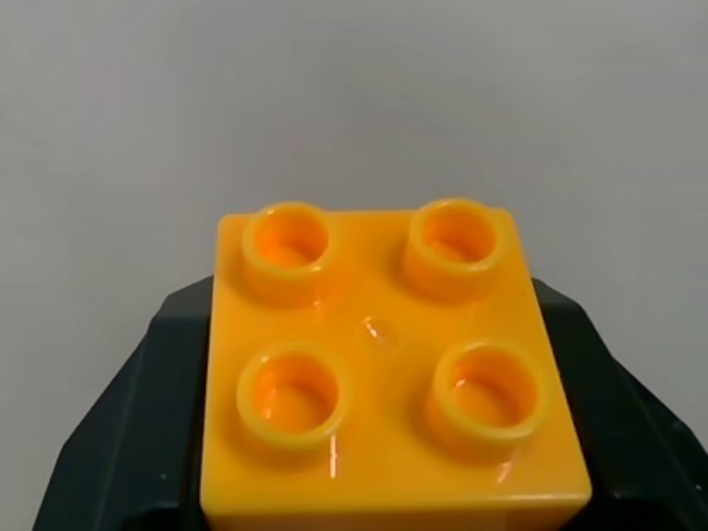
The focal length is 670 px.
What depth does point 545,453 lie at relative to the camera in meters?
0.06

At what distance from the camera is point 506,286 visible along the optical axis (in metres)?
0.07

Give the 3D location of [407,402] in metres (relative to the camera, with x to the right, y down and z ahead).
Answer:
(0.005, 0.013, 0.064)

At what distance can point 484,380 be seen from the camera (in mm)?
65

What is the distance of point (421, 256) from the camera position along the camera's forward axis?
0.07 meters

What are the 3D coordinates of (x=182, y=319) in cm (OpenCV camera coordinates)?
(-2.0, 0.6, 7.6)

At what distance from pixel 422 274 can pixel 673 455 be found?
0.092 feet

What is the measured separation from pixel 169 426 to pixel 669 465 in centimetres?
4.5

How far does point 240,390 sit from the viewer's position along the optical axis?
0.06 m

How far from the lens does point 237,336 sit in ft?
0.22

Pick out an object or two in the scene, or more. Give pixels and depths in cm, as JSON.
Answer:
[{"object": "yellow cube", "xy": [390, 402], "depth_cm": 6.4}]

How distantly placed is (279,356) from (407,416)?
0.01 meters

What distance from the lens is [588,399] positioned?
68mm

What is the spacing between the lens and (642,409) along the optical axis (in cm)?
6.8
